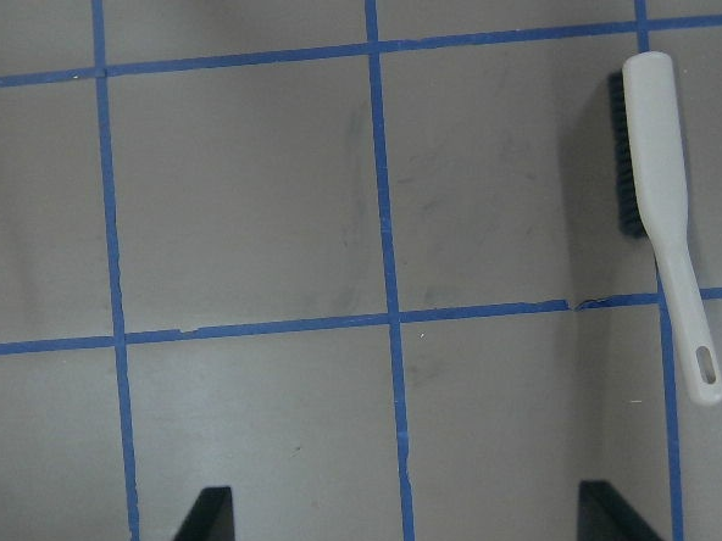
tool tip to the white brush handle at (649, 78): 43.0 cm
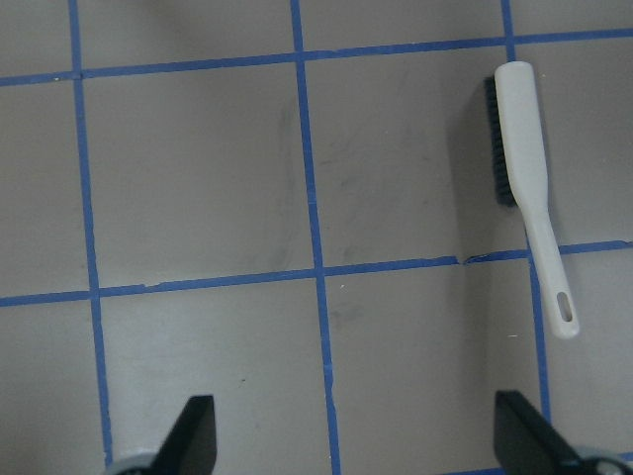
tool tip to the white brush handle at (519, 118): 40.2 cm
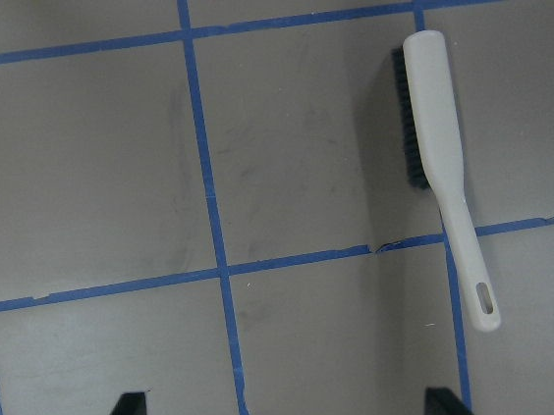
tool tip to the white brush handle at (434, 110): 35.3 cm
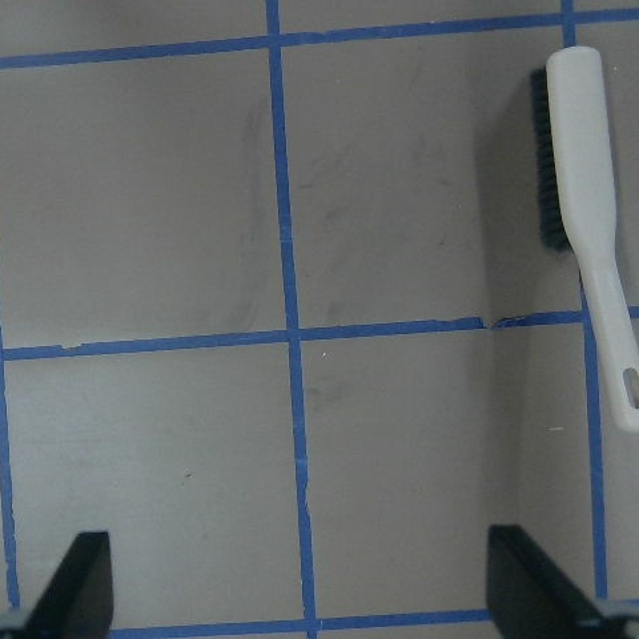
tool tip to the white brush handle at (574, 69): 44.0 cm
